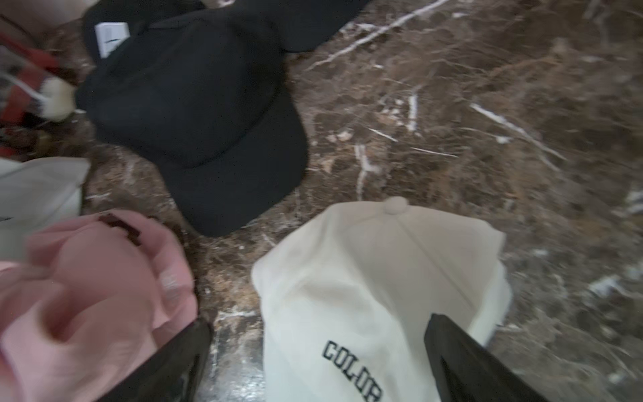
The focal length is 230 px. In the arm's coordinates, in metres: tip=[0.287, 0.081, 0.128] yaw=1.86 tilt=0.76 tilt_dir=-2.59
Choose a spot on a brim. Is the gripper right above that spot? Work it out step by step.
Brim: pixel (224, 191)
Spot straight below the gripper: (346, 301)
Gap right in the image ≈ -0.130 m
Gap up in the image ≈ 0.094 m
Image right, in the arm's axes = (cos(yaw), sin(yaw)) = (cos(1.86), sin(1.86)) = (-0.285, 0.958)
Image up, in the arm's axes = (-sin(yaw), cos(yaw)) = (-0.958, -0.285)
Move = gap right × image right + gap up × image up = -0.130 × (-0.285, 0.958) + 0.094 × (-0.958, -0.285) = (-0.053, -0.151) m
New position = tip + move = (0.287, 0.081) + (-0.053, -0.151) = (0.234, -0.070) m
Length of the move = √((-0.053)² + (-0.151)²) = 0.160 m
Lined up (within 0.02 m)? 0.160 ≥ 0.02, so no
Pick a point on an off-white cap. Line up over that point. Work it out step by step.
Off-white cap: pixel (353, 302)
Spot straight below the gripper: (346, 301)
Gap right in the image ≈ 0.005 m
Gap up in the image ≈ 0.000 m
Image right, in the arm's axes = (cos(yaw), sin(yaw)) = (cos(1.86), sin(1.86)) = (-0.285, 0.958)
Image up, in the arm's axes = (-sin(yaw), cos(yaw)) = (-0.958, -0.285)
Move = gap right × image right + gap up × image up = 0.005 × (-0.285, 0.958) + 0.000 × (-0.958, -0.285) = (-0.001, 0.005) m
New position = tip + move = (0.287, 0.081) + (-0.001, 0.005) = (0.286, 0.086) m
Length of the move = √((-0.001)² + 0.005²) = 0.005 m
Lined up to begin with (within 0.02 m)? 0.005 < 0.02, so yes
